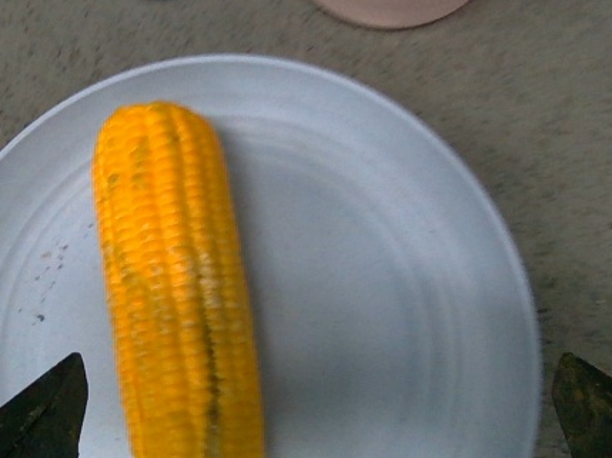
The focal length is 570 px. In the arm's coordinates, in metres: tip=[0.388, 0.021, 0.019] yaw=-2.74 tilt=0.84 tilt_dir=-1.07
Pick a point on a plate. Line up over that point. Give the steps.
Plate: at (400, 355)
Going straight down, the gripper lands at: (312, 396)
Gap right in the image: about 0.033 m
Gap up in the image: about 0.015 m
Image right, in the arm's axes = (cos(yaw), sin(yaw)) = (cos(-2.74), sin(-2.74)) = (-0.920, -0.391)
Image up, in the arm's axes = (-sin(yaw), cos(yaw)) = (0.391, -0.920)
Move = gap right * image right + gap up * image up = 0.033 * (-0.920, -0.391) + 0.015 * (0.391, -0.920) = (-0.024, -0.027) m
Goal = tip + move = (0.388, 0.021) + (-0.024, -0.027) = (0.364, -0.006) m
Length of the move = sqrt((-0.024)^2 + (-0.027)^2) = 0.036 m
Already lined up (within 0.02 m)? 0.036 >= 0.02, so no
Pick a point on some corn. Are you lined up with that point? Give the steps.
Corn: at (179, 301)
Going straight down, the gripper lands at: (312, 396)
Gap right in the image: about -0.041 m
Gap up in the image: about 0.026 m
Image right, in the arm's axes = (cos(yaw), sin(yaw)) = (cos(-2.74), sin(-2.74)) = (-0.920, -0.391)
Image up, in the arm's axes = (-sin(yaw), cos(yaw)) = (0.391, -0.920)
Move = gap right * image right + gap up * image up = -0.041 * (-0.920, -0.391) + 0.026 * (0.391, -0.920) = (0.048, -0.008) m
Goal = tip + move = (0.388, 0.021) + (0.048, -0.008) = (0.436, 0.013) m
Length of the move = sqrt(0.048^2 + (-0.008)^2) = 0.049 m
Lined up (within 0.02 m)? 0.049 >= 0.02, so no
